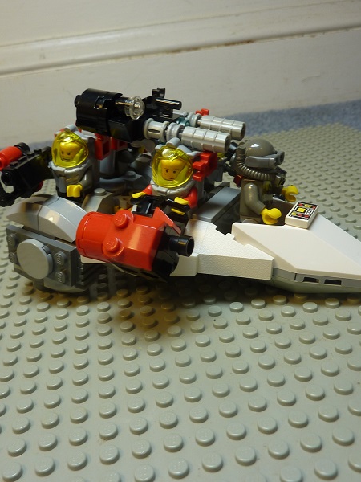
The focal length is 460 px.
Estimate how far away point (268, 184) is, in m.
0.169
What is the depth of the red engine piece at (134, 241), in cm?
15.8
